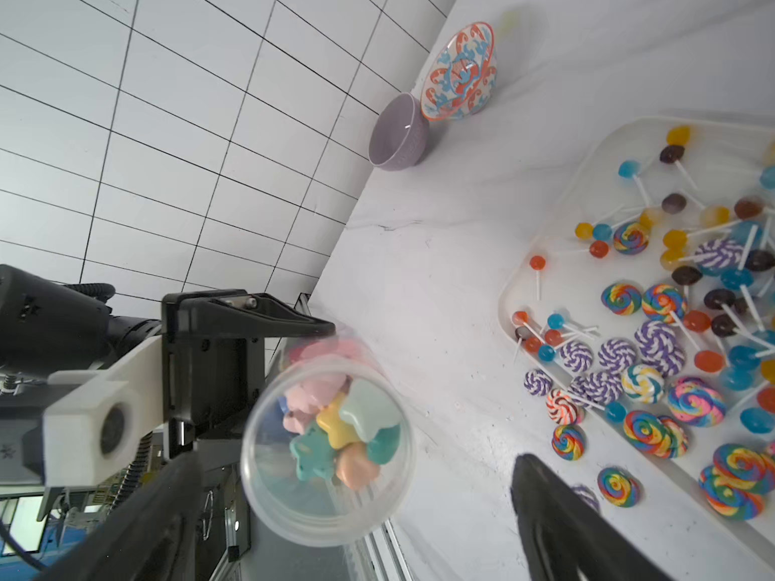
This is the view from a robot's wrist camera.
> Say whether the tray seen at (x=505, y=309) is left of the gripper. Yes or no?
No.
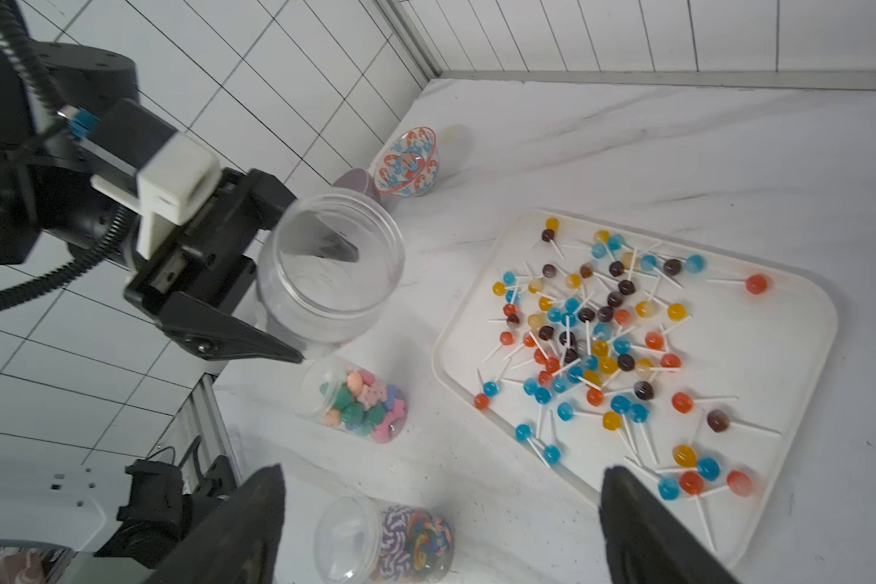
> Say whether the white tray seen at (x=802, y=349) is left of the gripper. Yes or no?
No.
